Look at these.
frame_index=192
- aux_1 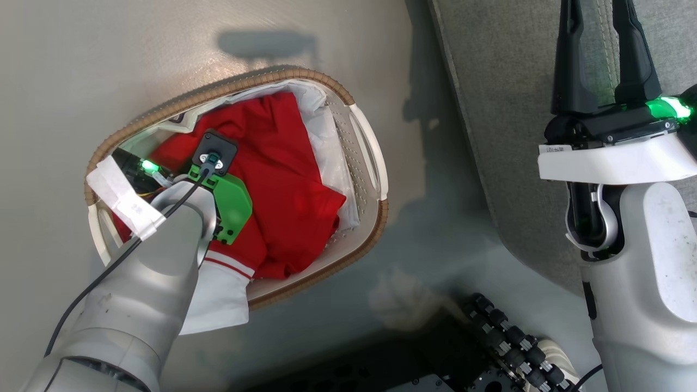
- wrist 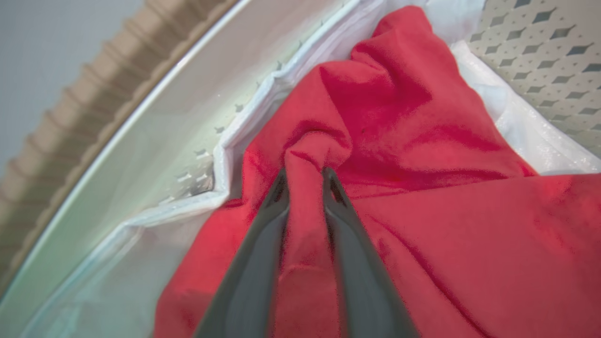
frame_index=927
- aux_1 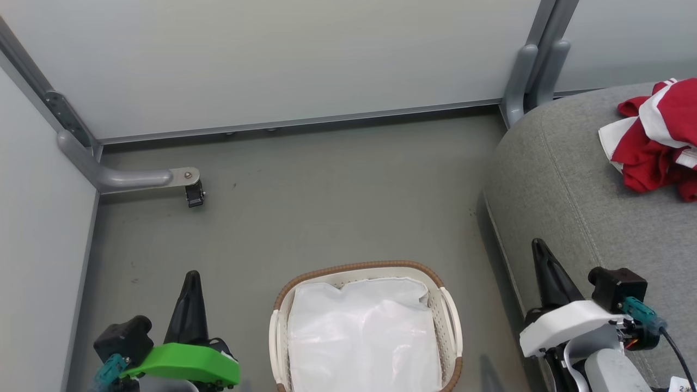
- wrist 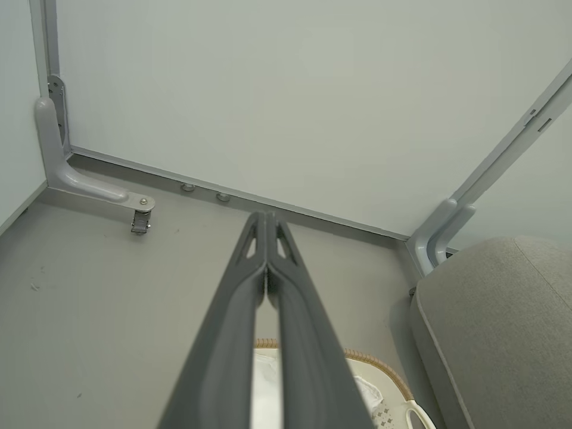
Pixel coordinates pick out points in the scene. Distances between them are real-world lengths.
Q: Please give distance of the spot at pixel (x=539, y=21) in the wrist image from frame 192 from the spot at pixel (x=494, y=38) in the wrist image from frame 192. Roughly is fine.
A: 1 inch.
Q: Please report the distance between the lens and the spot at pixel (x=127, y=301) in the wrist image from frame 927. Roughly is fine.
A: 21 inches.
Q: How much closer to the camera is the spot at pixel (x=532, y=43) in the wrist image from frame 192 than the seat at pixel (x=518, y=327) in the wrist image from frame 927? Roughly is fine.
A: 13 inches.
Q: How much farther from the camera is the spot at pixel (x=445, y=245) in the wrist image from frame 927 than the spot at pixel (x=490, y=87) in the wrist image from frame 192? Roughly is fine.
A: 30 inches.
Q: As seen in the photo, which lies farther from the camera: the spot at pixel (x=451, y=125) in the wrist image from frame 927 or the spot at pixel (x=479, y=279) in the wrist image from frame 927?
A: The spot at pixel (x=451, y=125) in the wrist image from frame 927.
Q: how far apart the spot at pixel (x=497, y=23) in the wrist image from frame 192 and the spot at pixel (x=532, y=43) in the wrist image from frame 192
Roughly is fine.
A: 1 inch.
